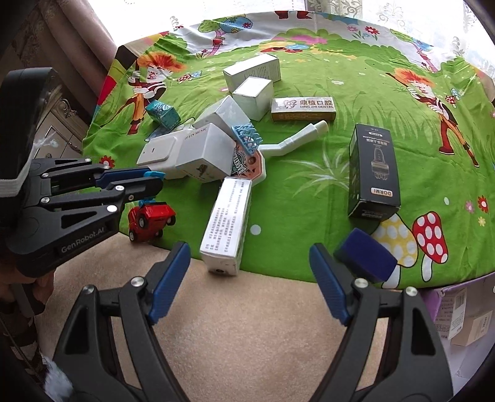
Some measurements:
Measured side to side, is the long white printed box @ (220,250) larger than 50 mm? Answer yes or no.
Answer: no
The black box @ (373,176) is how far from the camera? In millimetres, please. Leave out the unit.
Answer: 128
